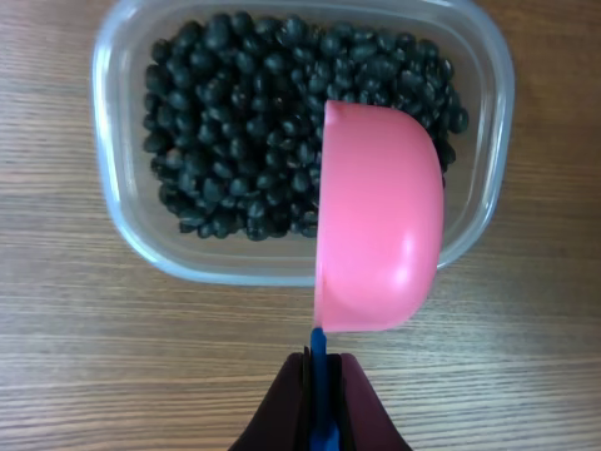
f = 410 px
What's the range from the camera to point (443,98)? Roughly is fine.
7 inches.
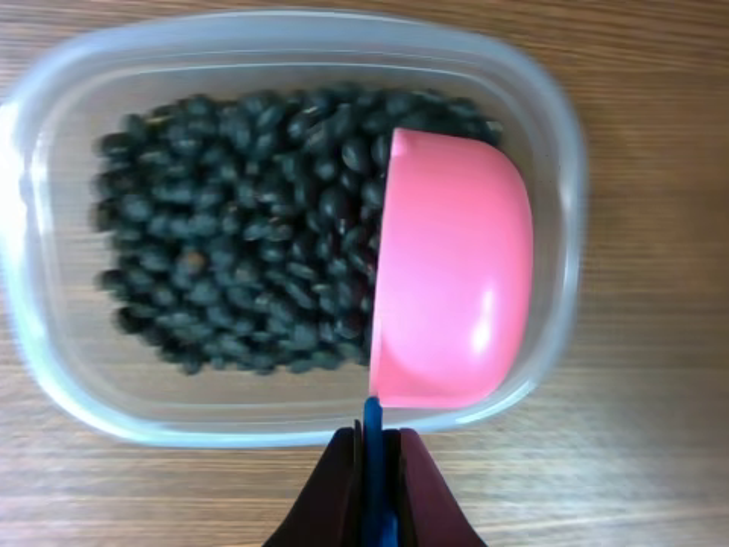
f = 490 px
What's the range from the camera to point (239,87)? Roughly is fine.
8 inches.
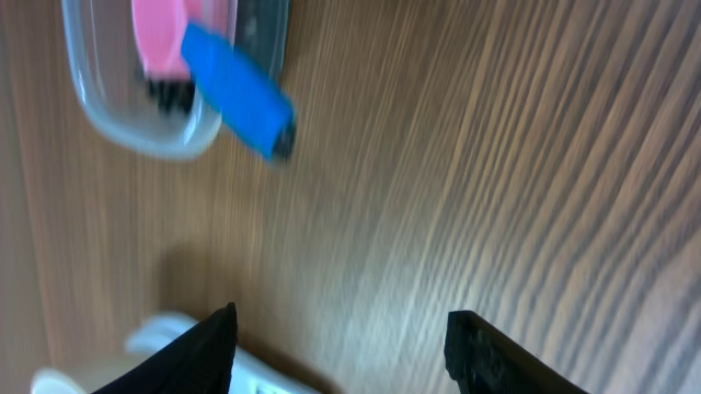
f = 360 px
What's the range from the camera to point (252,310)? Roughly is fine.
12 inches.
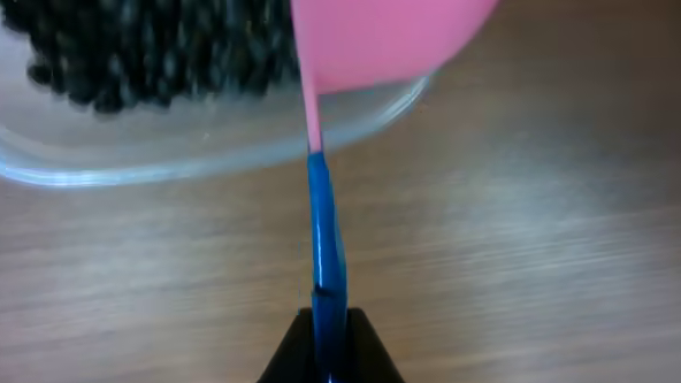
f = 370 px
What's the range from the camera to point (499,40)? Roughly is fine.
7 inches.
